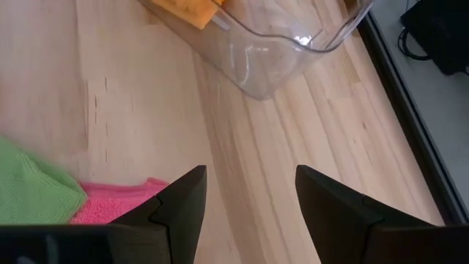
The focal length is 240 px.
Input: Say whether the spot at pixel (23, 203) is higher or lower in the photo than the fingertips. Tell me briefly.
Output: In the photo, the spot at pixel (23, 203) appears lower than the fingertips.
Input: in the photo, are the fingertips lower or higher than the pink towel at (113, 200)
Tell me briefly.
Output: The fingertips are higher in the photo.
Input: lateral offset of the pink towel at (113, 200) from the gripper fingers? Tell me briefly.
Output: About 10.6 cm left.
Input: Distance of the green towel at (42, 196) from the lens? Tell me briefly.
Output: Roughly 16.8 cm from the viewpoint.
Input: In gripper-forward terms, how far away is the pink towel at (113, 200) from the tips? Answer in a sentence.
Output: That'd be 6.3 cm.
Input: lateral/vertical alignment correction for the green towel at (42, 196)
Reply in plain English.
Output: 14.5 cm left and 4.5 cm down to line up with the green towel at (42, 196).
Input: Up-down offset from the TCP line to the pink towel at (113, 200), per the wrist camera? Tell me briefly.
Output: Target offset 6.1 cm down.
